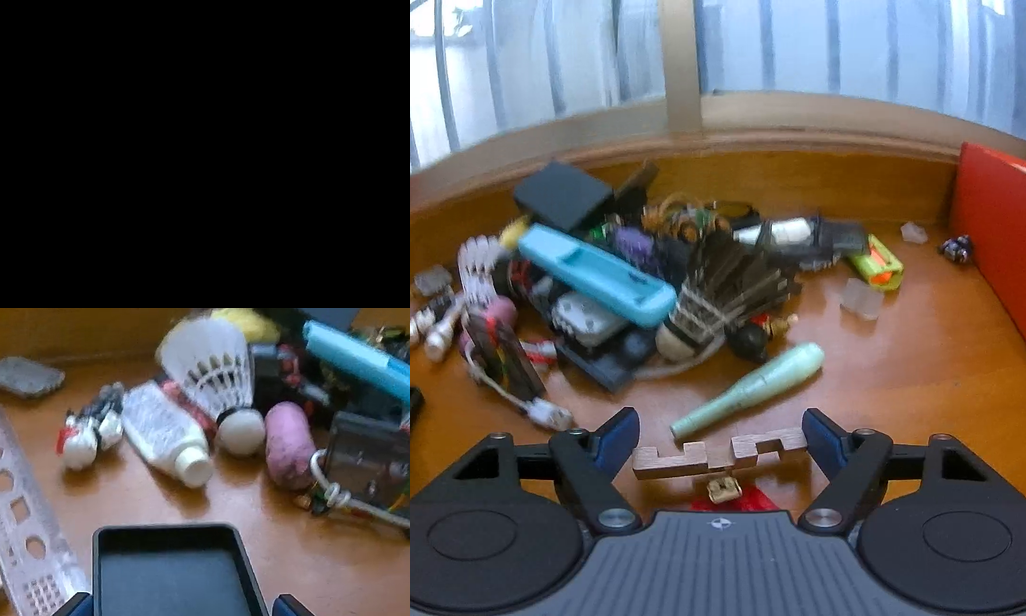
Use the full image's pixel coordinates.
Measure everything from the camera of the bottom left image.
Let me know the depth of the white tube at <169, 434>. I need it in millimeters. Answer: roughly 255 mm
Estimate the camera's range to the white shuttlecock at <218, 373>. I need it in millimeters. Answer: roughly 268 mm
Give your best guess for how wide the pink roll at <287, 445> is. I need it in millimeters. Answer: roughly 27 mm
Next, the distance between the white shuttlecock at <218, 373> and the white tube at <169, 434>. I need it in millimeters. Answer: roughly 53 mm
